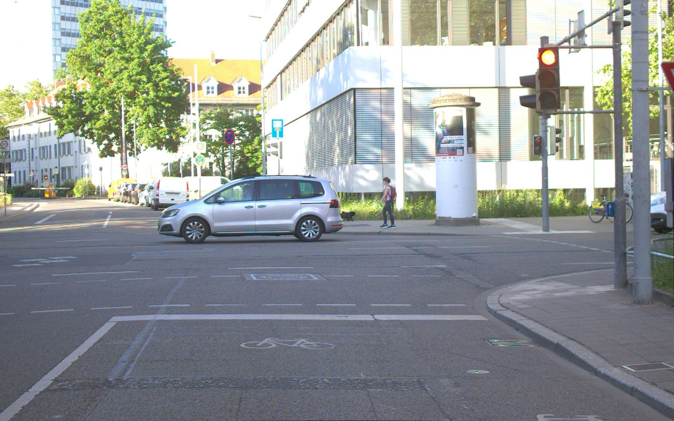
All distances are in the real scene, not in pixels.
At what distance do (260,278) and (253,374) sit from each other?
346 inches

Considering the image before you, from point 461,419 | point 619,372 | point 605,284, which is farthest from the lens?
point 605,284

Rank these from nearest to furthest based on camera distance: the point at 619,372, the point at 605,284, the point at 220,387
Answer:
1. the point at 220,387
2. the point at 619,372
3. the point at 605,284

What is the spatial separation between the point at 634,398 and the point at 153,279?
11.1 m

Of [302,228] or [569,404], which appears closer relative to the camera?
[569,404]

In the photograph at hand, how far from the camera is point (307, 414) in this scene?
8.08 m

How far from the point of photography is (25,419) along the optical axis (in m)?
8.04

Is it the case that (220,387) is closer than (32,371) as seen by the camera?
Yes

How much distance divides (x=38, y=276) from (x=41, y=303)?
4457 mm

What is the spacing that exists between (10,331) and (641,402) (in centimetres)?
717

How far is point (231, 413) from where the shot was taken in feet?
26.5

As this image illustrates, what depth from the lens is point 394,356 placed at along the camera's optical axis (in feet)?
36.0

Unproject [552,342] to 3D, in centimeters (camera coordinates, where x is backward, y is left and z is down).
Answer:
(-1194, -216, 134)

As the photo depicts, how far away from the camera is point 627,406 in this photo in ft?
28.4

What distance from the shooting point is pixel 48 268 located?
21917 millimetres

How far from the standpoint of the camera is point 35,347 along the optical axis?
38.5 ft

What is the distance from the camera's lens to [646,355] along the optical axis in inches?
416

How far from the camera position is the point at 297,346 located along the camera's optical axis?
11459 millimetres

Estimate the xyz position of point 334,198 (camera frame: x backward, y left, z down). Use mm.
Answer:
(-30863, 19, -194)

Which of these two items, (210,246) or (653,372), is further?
(210,246)

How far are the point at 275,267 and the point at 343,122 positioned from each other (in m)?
35.5

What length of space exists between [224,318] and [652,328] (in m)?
4.72

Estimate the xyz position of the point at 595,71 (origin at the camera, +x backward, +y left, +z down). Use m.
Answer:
(-50.50, -10.94, -5.62)
